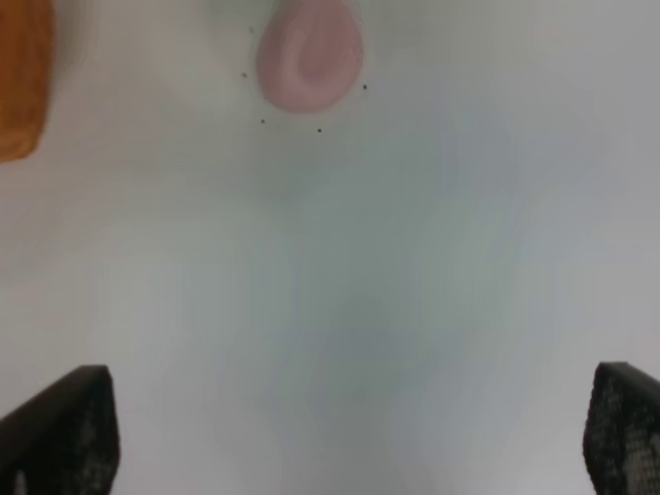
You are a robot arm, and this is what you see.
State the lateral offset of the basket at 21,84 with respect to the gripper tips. 15.7 cm to the left
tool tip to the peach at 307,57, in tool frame 0.8 cm to the left, 3.5 cm up, 27.8 cm forward
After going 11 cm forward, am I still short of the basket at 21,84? yes
